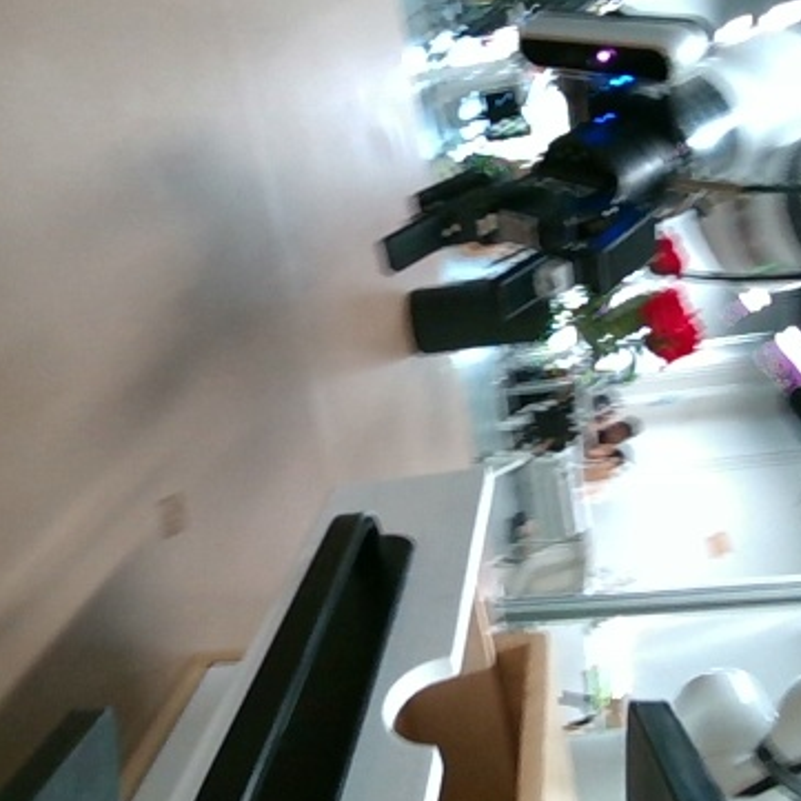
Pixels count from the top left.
the handle at (298, 731) separation from fingertips ... 8.5 cm
